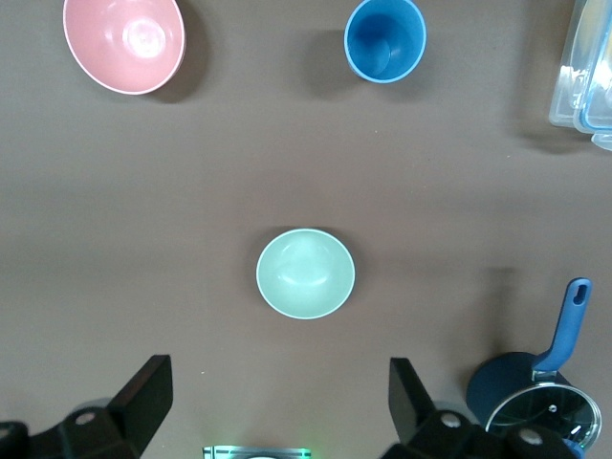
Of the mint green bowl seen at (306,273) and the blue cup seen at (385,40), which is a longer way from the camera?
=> That would be the mint green bowl.
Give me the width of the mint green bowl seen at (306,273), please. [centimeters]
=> About 13.8cm across.
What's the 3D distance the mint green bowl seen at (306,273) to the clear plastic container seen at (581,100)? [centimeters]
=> 41.1cm
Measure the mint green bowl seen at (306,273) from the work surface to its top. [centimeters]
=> It's 4.8cm tall.
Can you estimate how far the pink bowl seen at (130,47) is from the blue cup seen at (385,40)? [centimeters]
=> Somewhere around 32.4cm.
